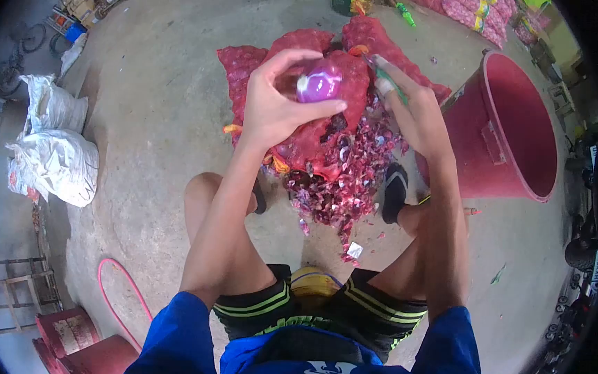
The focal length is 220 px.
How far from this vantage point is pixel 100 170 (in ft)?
3.066

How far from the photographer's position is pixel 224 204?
271 mm

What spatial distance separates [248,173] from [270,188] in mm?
582

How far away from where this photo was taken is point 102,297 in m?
0.827

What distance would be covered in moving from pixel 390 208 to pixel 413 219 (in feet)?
0.984

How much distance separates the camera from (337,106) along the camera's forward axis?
24.4cm

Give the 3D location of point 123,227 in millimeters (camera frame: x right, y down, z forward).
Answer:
(-944, 218, 860)

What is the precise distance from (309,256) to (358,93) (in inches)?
25.76

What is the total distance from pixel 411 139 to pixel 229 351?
1.831 ft

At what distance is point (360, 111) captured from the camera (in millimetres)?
793

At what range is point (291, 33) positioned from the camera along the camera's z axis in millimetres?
695

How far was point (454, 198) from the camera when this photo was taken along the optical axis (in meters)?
0.248

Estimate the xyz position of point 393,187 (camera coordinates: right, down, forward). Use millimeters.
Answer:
(368, 1, 783)

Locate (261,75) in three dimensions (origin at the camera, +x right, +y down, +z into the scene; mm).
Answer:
(-43, -135, 232)

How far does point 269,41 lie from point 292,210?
86.9cm

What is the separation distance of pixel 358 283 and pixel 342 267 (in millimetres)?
356

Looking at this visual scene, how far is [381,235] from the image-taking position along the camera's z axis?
2.633 feet

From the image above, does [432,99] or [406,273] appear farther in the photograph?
[406,273]

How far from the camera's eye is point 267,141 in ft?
0.836
